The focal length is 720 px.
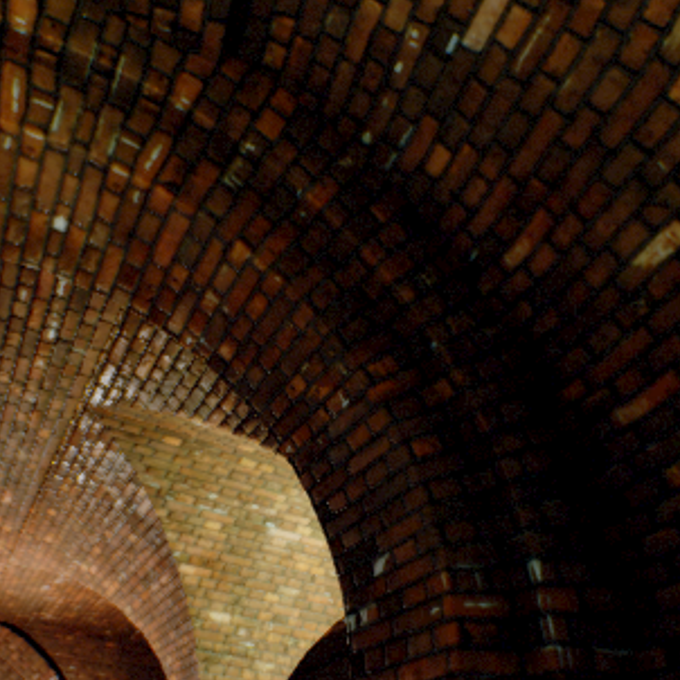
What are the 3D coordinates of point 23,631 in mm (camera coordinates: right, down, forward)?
(-4798, 4415, 10098)

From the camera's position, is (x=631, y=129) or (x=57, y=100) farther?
(x=57, y=100)

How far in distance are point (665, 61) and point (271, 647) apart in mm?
5555

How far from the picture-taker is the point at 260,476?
18.7ft

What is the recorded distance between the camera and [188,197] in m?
2.76

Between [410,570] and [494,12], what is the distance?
1899 millimetres

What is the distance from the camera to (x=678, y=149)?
2.35 meters

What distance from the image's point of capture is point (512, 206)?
112 inches

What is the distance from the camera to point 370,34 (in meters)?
2.82

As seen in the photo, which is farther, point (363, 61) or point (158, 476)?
point (158, 476)

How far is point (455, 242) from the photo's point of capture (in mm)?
3068

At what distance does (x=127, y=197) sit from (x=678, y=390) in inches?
80.8

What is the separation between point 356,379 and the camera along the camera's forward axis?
2749 millimetres

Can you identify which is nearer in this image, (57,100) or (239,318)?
(57,100)

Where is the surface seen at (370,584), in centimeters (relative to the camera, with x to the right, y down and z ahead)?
(12, 100, 279)

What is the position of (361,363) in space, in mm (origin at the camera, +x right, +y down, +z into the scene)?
(76, 111, 2759)

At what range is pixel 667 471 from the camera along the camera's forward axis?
97.7 inches

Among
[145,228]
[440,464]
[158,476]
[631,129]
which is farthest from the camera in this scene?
[158,476]

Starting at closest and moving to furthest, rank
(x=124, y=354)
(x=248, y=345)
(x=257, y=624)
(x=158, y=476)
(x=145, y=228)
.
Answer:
1. (x=145, y=228)
2. (x=248, y=345)
3. (x=124, y=354)
4. (x=158, y=476)
5. (x=257, y=624)

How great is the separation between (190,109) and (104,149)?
349 mm

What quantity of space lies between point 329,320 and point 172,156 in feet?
2.74

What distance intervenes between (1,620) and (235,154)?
975 cm

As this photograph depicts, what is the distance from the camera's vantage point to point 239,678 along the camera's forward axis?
6049 millimetres
